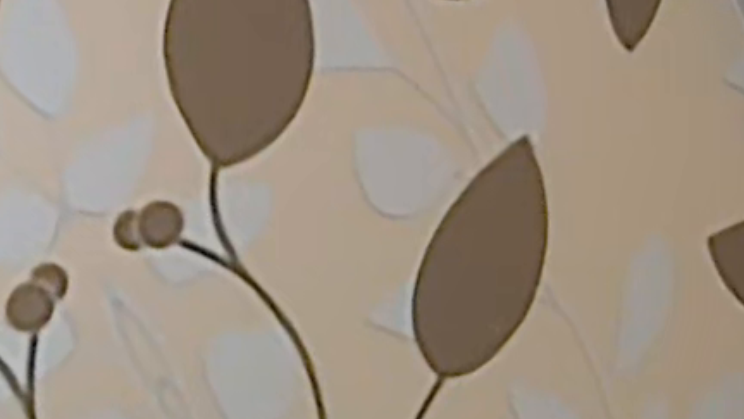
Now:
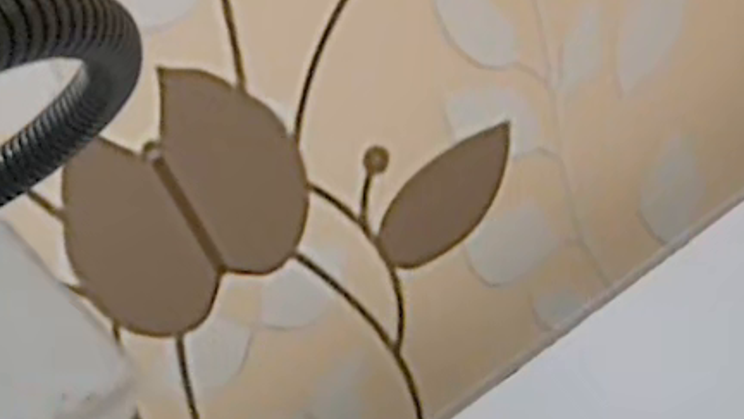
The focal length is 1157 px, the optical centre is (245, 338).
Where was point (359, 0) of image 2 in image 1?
[441, 403]
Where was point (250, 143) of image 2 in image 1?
out of view
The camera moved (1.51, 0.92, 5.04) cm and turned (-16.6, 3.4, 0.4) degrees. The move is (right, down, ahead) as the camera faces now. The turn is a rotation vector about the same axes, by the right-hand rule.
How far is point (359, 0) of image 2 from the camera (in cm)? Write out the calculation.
Same point in image 1: (441, 403)
Lens distortion: small, but non-square pixels can throw off triangulation
Estimated depth ~ 71.2 cm
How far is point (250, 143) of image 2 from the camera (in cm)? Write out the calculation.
Same point in image 1: out of view, so can't triangulate
Estimated depth ~ 72.3 cm
